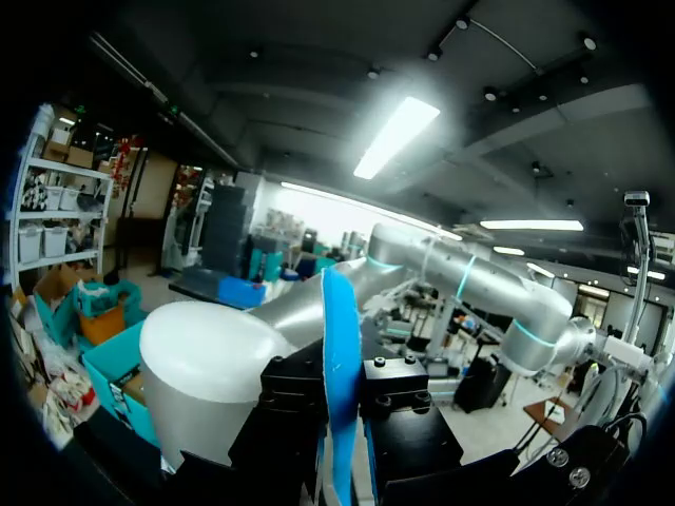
distance from the surface at (196, 272) to the surface at (265, 214) is roughly 3.77 meters
distance from the surface at (497, 413) to the surface at (380, 162) is roughly 3.33 meters
distance from the surface at (162, 258) to the surface at (233, 211) is roughly 3.03 meters
Between the surface at (162, 258) and the surface at (380, 162), the one that lies farther from the camera is the surface at (162, 258).
From the lens, the surface at (497, 413) is about 1.54 meters away.
The camera depth at the surface at (160, 266) is 3.30 meters.
The surface at (265, 214) sits 4.90 meters from the camera.
The surface at (196, 272) lies at roughly 1.38 meters from the camera.
